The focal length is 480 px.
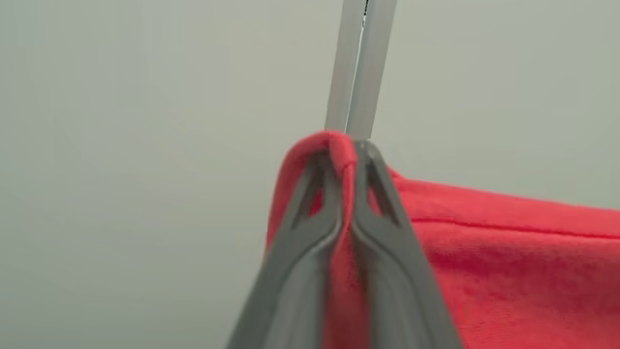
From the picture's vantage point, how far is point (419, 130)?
2.356 feet

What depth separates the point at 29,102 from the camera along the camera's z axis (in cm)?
57.2

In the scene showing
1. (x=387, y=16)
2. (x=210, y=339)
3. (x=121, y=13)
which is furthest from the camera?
(x=210, y=339)

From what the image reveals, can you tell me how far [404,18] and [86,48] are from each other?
415 mm

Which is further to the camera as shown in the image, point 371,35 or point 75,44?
point 371,35

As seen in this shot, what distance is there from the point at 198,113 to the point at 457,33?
389mm

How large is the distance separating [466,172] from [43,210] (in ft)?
2.031

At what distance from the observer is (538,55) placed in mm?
714

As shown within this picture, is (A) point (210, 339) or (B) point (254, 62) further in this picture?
(A) point (210, 339)

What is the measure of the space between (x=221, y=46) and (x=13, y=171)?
0.991 feet

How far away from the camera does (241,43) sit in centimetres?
60.3

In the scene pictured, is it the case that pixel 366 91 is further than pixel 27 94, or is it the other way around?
pixel 366 91

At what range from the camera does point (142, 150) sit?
62.7 cm

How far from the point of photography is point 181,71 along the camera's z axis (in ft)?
1.965

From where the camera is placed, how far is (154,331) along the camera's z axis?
0.730 m

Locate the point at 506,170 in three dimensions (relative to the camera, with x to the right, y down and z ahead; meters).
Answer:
(0.332, -0.008, 0.782)

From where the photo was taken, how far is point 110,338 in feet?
2.351

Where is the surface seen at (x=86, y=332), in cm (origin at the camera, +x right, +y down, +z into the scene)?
(-31.6, 22.3, 70.3)

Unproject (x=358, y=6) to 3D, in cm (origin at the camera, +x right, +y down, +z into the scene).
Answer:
(6.8, -22.8, 61.9)

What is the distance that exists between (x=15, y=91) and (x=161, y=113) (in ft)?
0.552

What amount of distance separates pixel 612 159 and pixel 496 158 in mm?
247

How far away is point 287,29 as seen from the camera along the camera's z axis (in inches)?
23.99

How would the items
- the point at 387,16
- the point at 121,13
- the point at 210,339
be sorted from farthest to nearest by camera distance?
the point at 210,339 > the point at 387,16 > the point at 121,13
